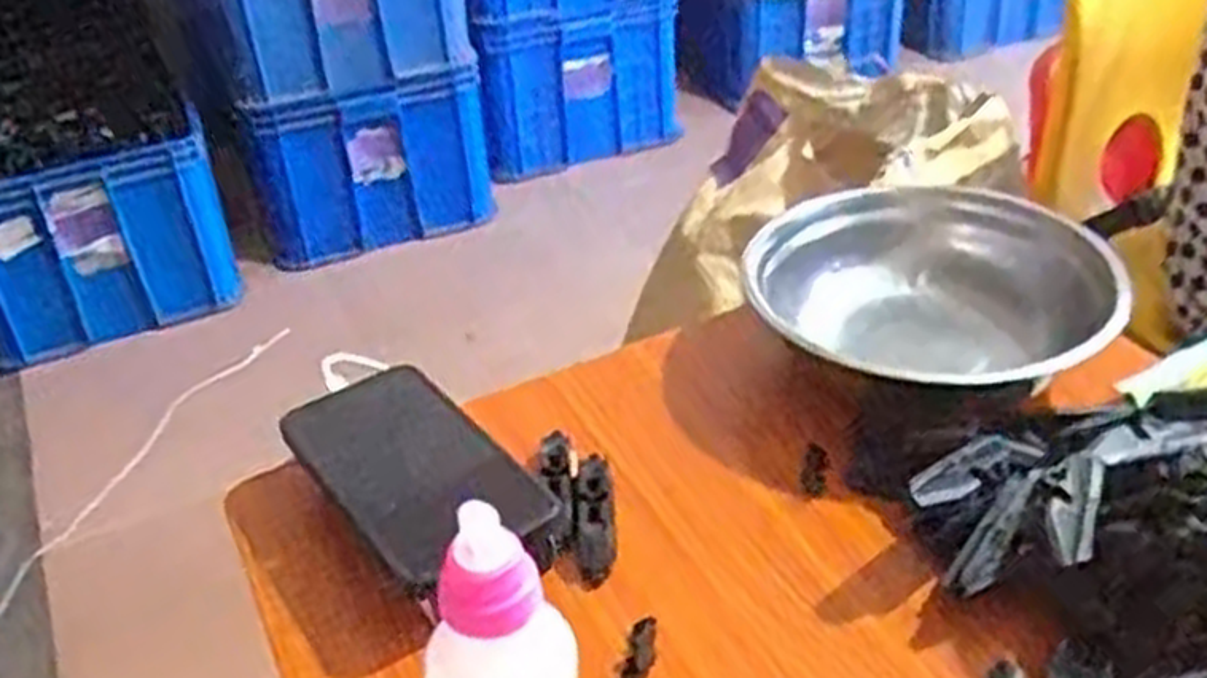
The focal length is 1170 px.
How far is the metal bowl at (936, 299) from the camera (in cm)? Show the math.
Edge pixels: (743, 287), (1132, 287)
Actual size ≈ 22.6 cm
Size in pixels = 1132 − 743 = 389 px
Distance = focal length × actual size ÷ size in pixels = 1170 × 22.6 ÷ 389 = 68.0 cm
